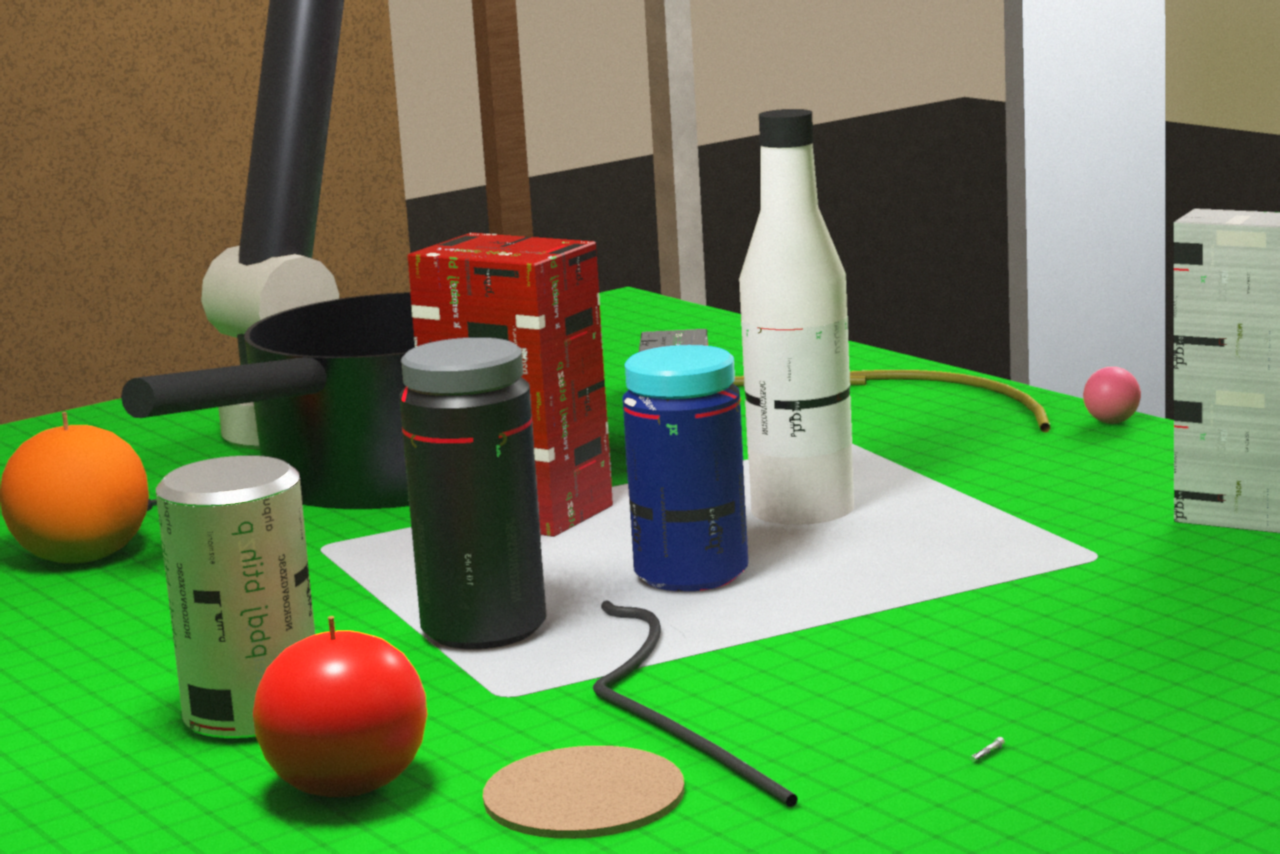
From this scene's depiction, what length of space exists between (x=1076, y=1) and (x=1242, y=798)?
193.4 centimetres

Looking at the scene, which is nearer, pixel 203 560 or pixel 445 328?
pixel 203 560

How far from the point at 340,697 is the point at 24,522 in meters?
0.406

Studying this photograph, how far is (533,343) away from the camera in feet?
4.540

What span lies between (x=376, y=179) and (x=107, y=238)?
1.241 ft

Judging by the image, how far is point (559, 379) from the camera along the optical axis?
1.401m

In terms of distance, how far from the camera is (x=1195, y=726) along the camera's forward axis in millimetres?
1105

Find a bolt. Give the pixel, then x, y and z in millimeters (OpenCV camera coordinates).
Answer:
[988,749], at (153, 142, 1086)

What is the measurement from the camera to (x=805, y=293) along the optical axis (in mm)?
1372

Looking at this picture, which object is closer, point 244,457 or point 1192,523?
point 244,457

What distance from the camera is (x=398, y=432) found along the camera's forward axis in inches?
58.04

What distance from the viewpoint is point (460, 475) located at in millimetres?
1217

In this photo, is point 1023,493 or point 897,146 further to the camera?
point 897,146

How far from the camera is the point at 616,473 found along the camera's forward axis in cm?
152.8

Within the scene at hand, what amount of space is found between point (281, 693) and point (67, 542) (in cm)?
37.3

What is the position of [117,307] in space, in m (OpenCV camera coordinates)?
(-0.637, -0.146, 3.017)

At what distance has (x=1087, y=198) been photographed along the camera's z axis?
291.0 centimetres

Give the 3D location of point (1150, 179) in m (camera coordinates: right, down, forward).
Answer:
(0.613, -0.297, 2.968)
